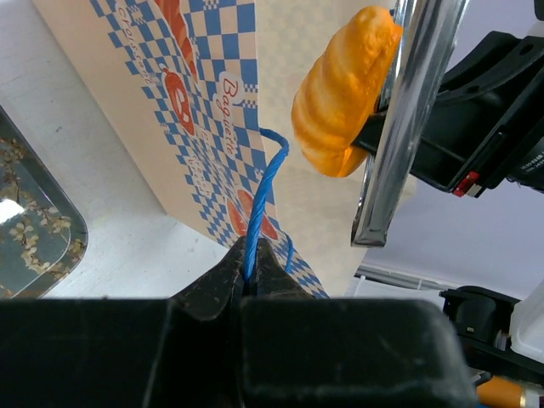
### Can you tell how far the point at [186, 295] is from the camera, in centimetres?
~8.3 centimetres

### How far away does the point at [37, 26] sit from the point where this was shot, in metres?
~0.312 metres

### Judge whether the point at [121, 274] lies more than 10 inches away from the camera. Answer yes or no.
yes

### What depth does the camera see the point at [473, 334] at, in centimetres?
~42.3 centimetres

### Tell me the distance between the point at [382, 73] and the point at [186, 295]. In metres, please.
~0.151 metres

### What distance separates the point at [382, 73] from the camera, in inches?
~6.8 inches

